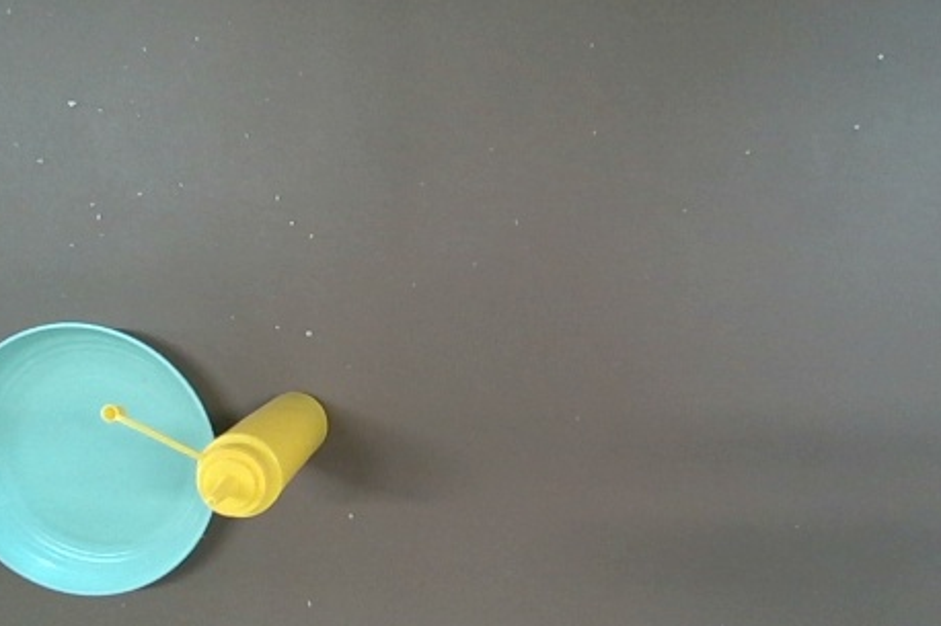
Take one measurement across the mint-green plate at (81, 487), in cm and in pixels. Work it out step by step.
Actual size ≈ 19.8 cm
Edge pixels: (79, 323), (79, 594)
Apparent size = 594 - 323 = 271 px
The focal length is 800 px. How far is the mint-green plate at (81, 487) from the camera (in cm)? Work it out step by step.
Distance = focal length · actual size / apparent size = 800 · 19.8 / 271 = 58.5 cm
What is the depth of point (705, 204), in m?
0.536
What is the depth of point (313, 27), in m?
0.530
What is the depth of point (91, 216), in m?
0.557
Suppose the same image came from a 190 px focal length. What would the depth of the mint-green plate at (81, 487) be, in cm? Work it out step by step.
Distance = focal length · actual size / apparent size = 190 · 19.8 / 271 = 13.9 cm
